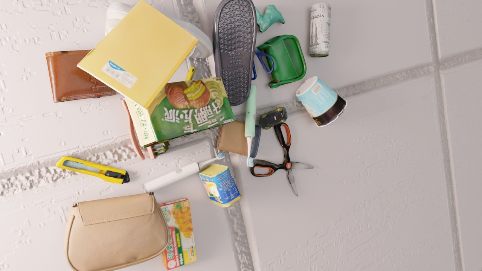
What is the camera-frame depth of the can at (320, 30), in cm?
101.2
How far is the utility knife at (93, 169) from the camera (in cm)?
73.6
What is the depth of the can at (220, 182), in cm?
84.0
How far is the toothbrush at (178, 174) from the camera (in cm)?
83.5
